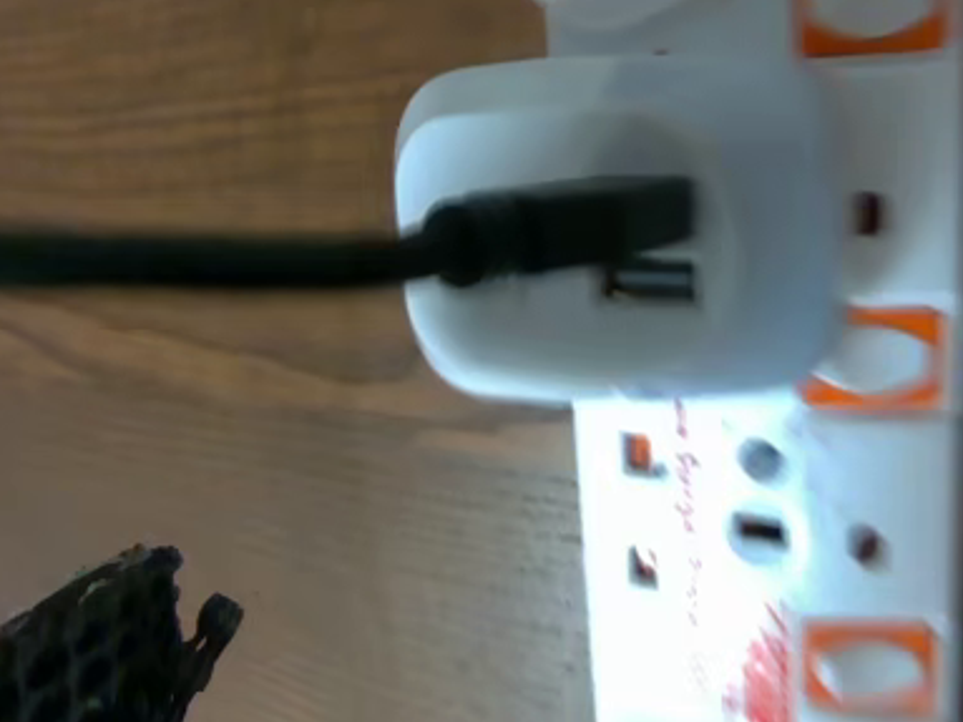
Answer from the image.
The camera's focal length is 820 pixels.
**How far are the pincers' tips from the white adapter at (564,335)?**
about 34 millimeters

